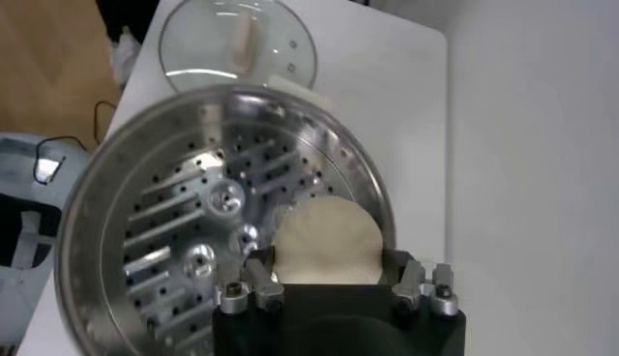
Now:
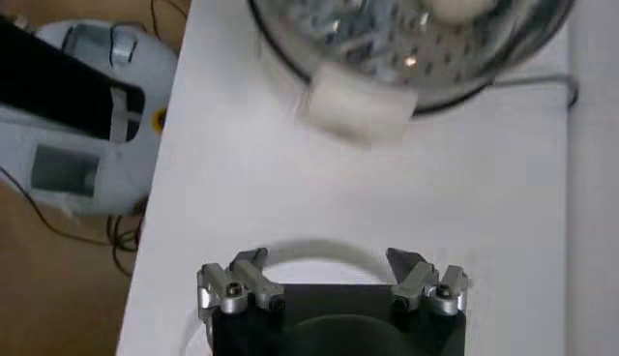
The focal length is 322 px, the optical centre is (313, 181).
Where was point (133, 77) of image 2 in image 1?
[54, 196]
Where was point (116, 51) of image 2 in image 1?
[41, 167]
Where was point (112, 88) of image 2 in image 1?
[24, 212]
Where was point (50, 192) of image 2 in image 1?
out of view
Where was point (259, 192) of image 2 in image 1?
out of view
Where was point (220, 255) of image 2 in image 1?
out of view
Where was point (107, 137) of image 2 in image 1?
[9, 263]
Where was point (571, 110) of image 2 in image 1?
hidden
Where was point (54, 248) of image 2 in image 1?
out of view
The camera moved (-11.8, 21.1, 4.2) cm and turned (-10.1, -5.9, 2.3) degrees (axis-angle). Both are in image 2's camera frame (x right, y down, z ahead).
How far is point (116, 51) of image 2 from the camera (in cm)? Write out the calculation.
Same point in image 1: (41, 167)
Lens distortion: small
With the camera's turn undone = (41, 167) rotated by (10.1, 5.9, -2.3) degrees = (88, 122)
Shift in y = 122 − 51 = 71 px
Pixels from centre = 122 − 181 = -59 px
Depth = (focal length × move down − pixels from centre × move ahead) / shift = (322 × 21.1 − (-59) × 4.2) / 71 = (6794.2 − (-247.8)) / 71 = 7042 / 71 = 99.2 cm
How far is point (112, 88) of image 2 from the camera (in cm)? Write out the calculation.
Same point in image 1: (24, 212)
Lens distortion: small
With the camera's turn undone = (24, 212) rotated by (10.1, 5.9, -2.3) degrees = (80, 165)
Shift in y = 165 − 88 = 77 px
Pixels from centre = 165 − 181 = -16 px
Depth = (focal length × move down − pixels from centre × move ahead) / shift = (322 × 21.1 − (-16) × 4.2) / 77 = (6794.2 − (-67.2)) / 77 = 6861.4 / 77 = 89.1 cm
